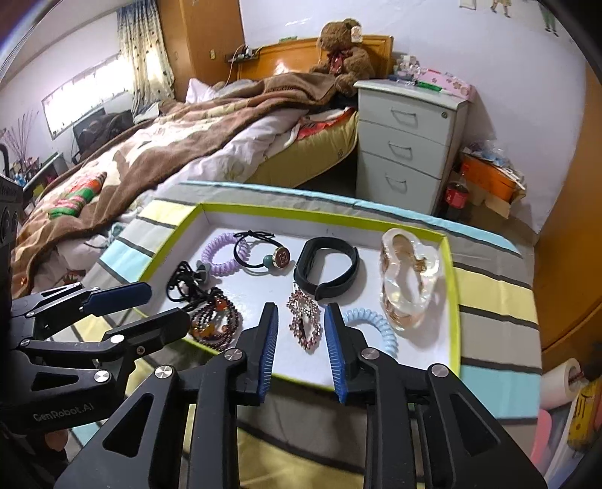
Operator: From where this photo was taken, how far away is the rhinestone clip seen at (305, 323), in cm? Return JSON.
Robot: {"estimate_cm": 18.2}
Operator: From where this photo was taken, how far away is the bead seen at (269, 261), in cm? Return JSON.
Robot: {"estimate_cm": 21.6}
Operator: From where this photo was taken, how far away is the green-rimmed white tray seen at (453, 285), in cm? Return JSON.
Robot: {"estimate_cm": 15.8}
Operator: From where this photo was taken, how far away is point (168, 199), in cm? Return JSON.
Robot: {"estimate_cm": 34.7}
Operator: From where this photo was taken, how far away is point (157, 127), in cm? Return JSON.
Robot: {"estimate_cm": 114.3}
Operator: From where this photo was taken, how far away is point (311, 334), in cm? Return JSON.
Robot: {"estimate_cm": 17.6}
